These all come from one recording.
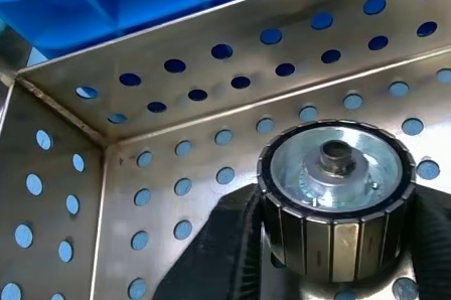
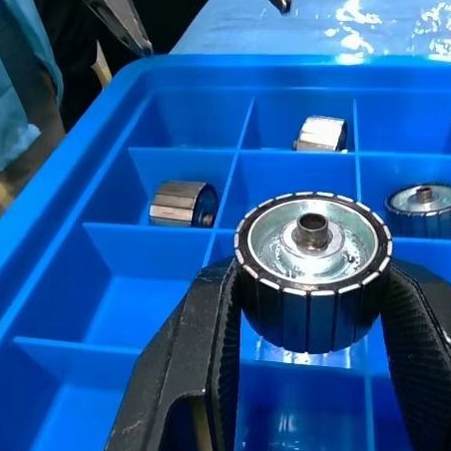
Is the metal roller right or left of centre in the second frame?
right
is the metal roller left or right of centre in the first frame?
right
